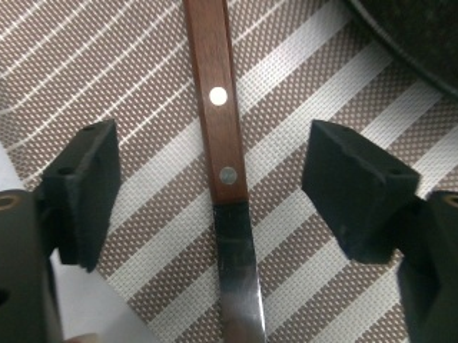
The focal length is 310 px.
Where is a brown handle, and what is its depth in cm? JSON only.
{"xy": [206, 16], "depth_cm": 10.9}
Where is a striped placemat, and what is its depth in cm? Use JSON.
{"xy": [60, 65], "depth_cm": 11.8}
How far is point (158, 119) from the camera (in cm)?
11.7
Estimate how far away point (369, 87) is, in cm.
11.6
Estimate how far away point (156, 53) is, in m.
0.12
